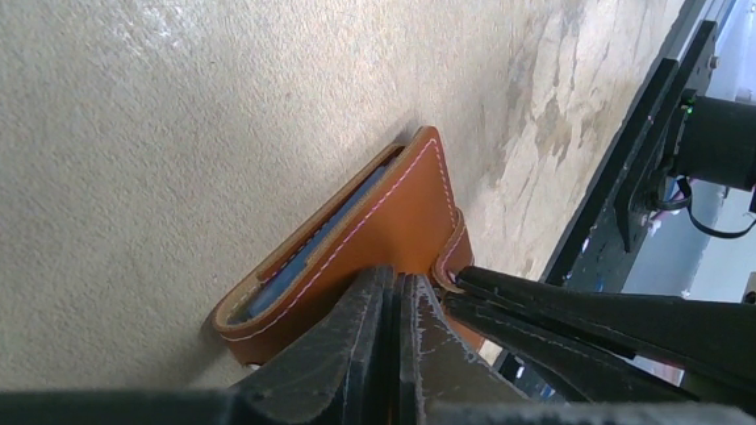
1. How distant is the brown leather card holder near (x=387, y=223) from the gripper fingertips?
The distance from the fingertips to the brown leather card holder near (x=387, y=223) is 0.6 in.
